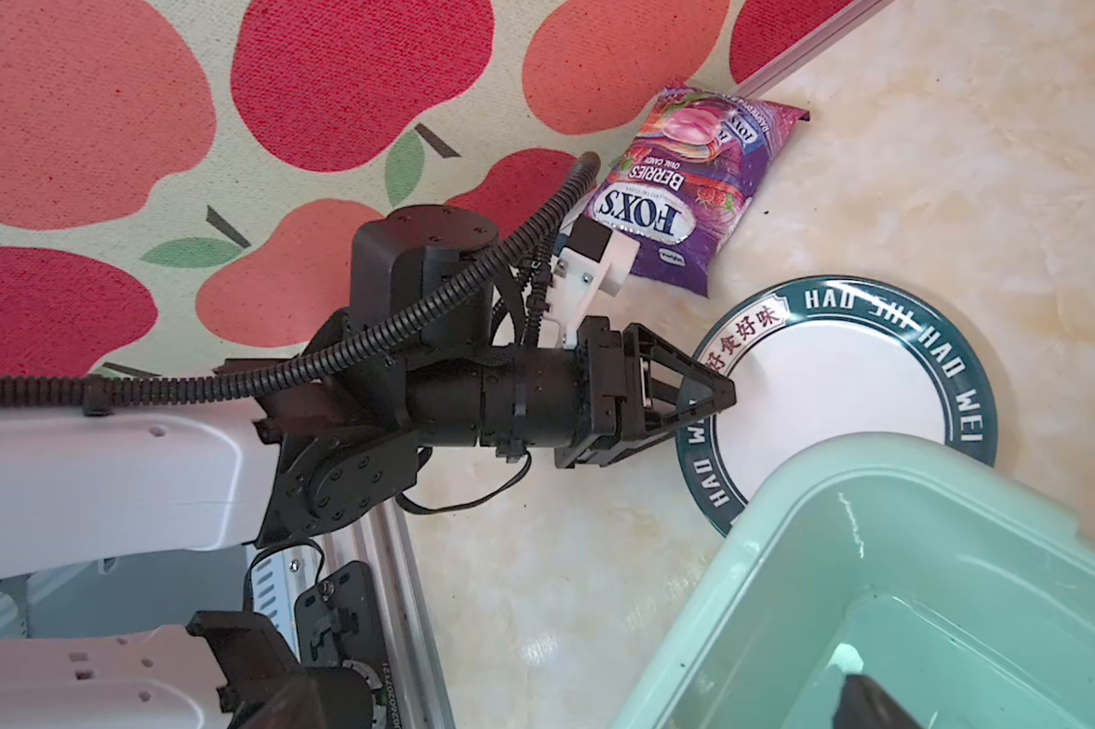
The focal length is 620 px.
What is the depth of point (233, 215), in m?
0.48
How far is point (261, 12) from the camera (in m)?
0.39
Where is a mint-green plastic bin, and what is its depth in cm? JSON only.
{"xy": [867, 526], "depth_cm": 24.2}
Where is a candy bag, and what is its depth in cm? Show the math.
Location: (681, 185)
Edges: (631, 142), (746, 207)
Apparent size = √((746 - 631)² + (207 - 142)²) = 132 px
Real size ≈ 10.7 cm
Depth = focal length · real size / apparent size = 620 · 10.7 / 132 = 50.3 cm
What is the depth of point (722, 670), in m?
0.22
